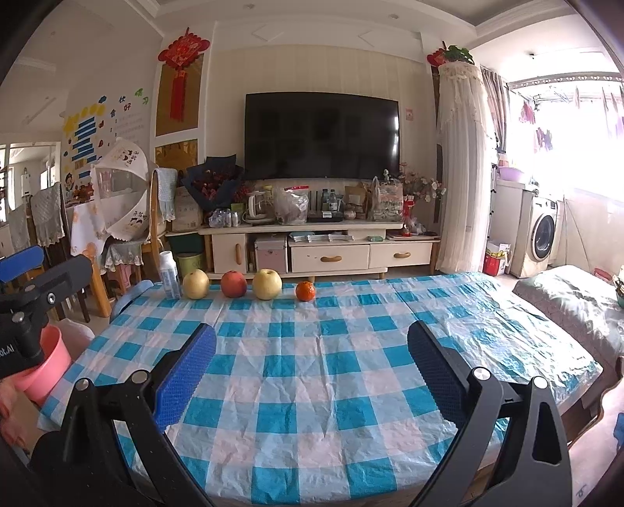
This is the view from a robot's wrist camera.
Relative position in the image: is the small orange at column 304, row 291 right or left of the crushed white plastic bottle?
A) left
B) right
B) right
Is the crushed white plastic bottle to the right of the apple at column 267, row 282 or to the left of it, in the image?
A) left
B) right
A) left
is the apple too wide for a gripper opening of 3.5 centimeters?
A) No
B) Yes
B) Yes
